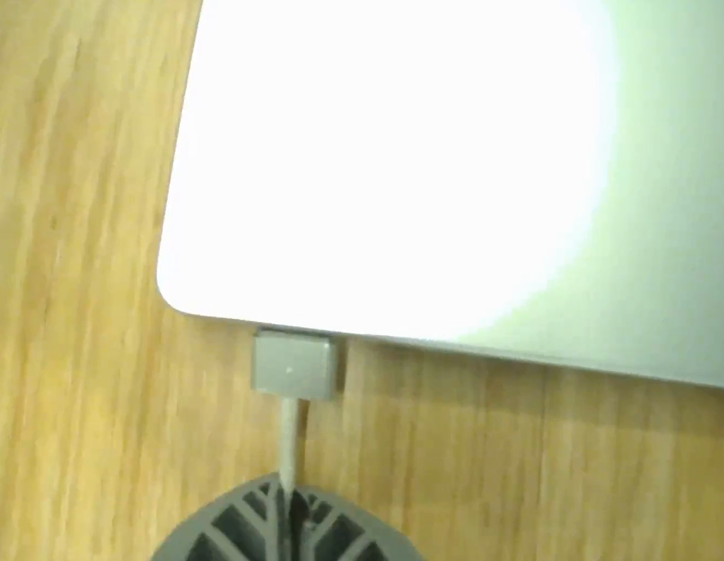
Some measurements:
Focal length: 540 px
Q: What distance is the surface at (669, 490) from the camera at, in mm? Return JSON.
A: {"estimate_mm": 116}
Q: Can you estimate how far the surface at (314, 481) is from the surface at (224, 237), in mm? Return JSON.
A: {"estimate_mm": 58}
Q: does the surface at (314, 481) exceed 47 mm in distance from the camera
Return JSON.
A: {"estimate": true}
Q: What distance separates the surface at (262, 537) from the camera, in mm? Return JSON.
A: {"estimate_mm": 88}
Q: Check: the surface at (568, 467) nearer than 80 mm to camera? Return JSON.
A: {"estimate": false}
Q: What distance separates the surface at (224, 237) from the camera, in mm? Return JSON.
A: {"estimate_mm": 107}
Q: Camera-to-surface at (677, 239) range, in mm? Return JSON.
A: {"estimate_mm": 109}
